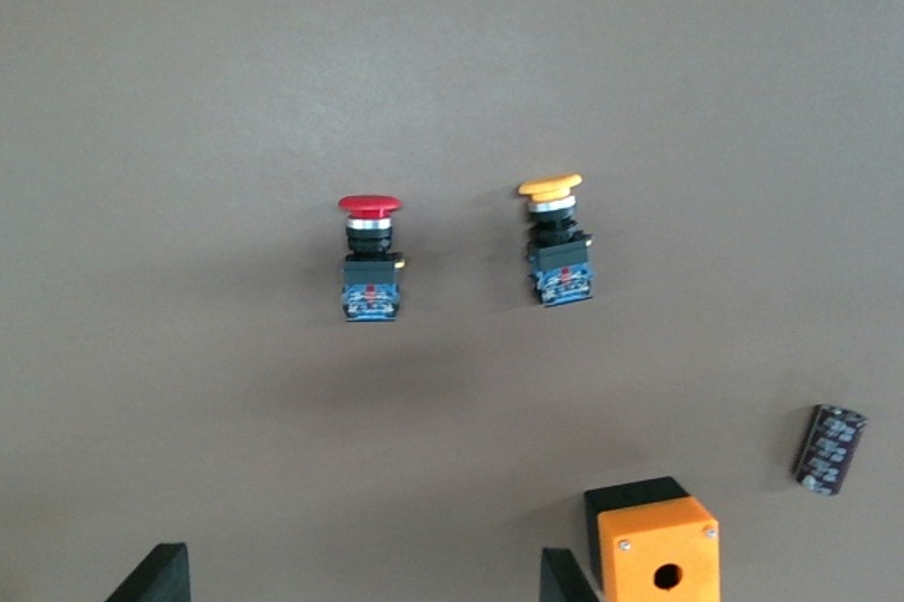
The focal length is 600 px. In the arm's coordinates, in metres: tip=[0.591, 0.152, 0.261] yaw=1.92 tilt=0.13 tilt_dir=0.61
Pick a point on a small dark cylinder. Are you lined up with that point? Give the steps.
Small dark cylinder: at (830, 447)
Where the gripper would land: (377, 340)
Offset right in the picture ~ 0.329 m
Offset up in the picture ~ -0.085 m
Picture right, in the arm's axes = (cos(yaw), sin(yaw)) = (cos(1.92), sin(1.92)) = (-0.342, 0.940)
Picture up, in the arm's axes = (-sin(yaw), cos(yaw)) = (-0.940, -0.342)
Move = offset right * picture right + offset up * picture up = 0.329 * (-0.342, 0.940) + (-0.085) * (-0.940, -0.342) = (-0.033, 0.338) m
Target = tip + move = (0.591, 0.152) + (-0.033, 0.338) = (0.558, 0.490) m
Distance to move = sqrt((-0.033)**2 + 0.338**2) = 0.340 m
Lined up (within 0.02 m)? 0.340 >= 0.02, so no
